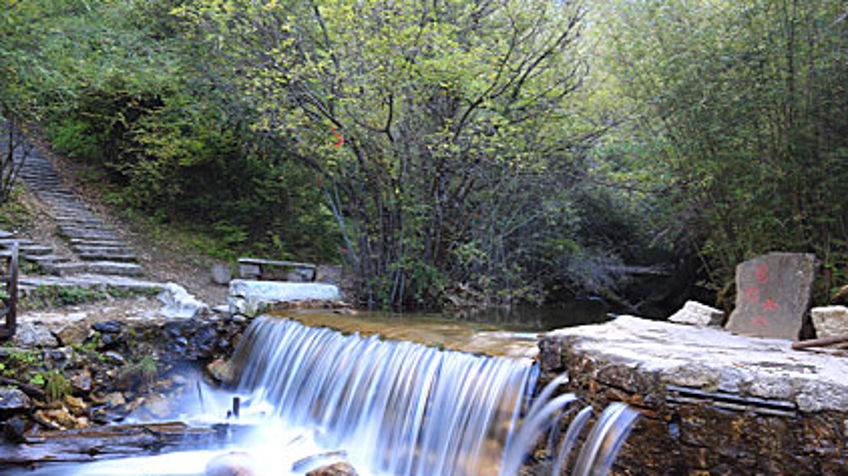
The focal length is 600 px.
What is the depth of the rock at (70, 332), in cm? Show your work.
Endpoints: (55, 338), (90, 329)
True size ≈ 38.1 cm
Size in pixels = √((90 − 55)² + (338 − 329)²) = 36 px
Distance = focal length × true size / size in pixels = 600 × 38.1 / 36 = 635.0 cm
